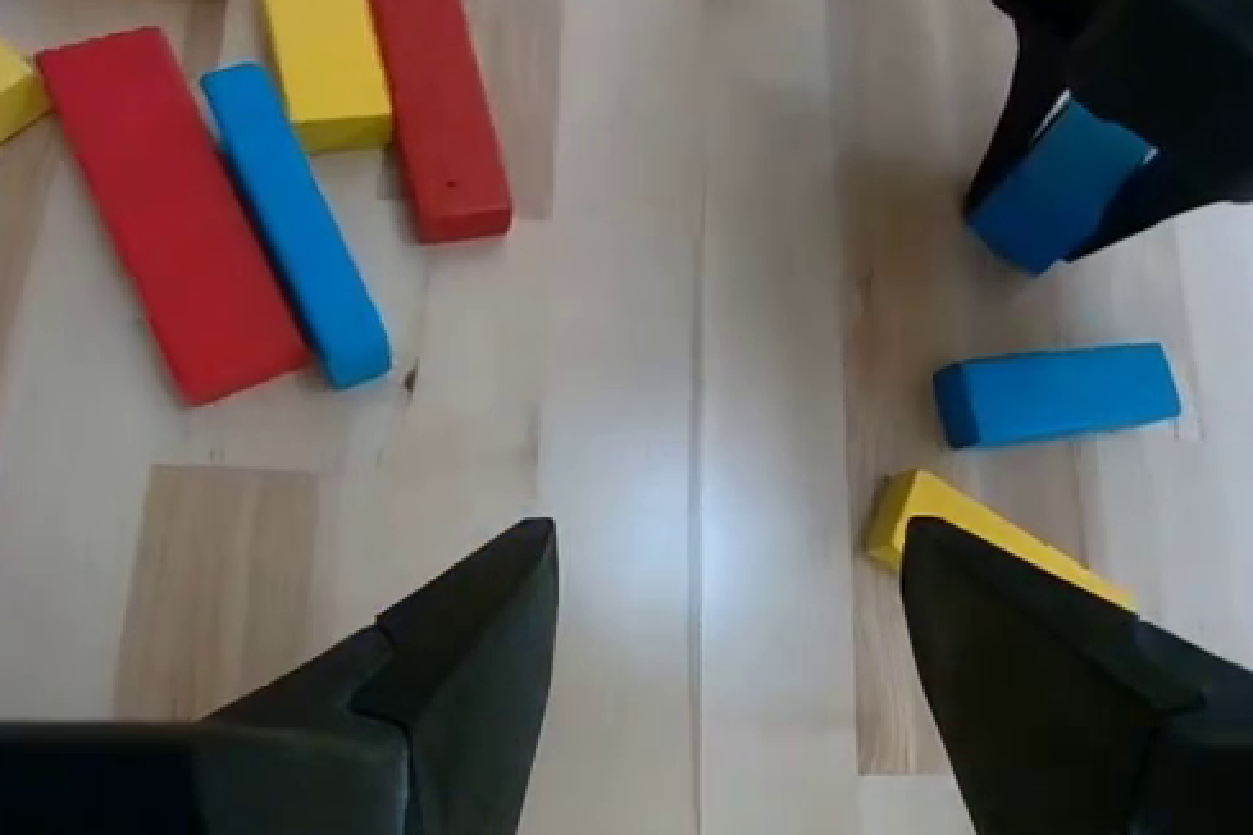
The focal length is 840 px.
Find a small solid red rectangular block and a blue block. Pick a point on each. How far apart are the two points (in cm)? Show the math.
Small solid red rectangular block: at (447, 142), depth ~ 21.2 cm
Blue block: at (265, 154), depth ~ 19.0 cm
Difference in the image plane ~ 3.8 cm
Depth difference = 21.2 - 19.0 = 2.2 cm
Straight-line distance = sqrt(difference in the image plane**2 + depth difference**2) = sqrt(3.8**2 + 2.2**2) = 4.4 cm
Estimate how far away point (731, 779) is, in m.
0.206
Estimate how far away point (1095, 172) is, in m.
0.236
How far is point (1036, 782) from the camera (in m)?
0.075
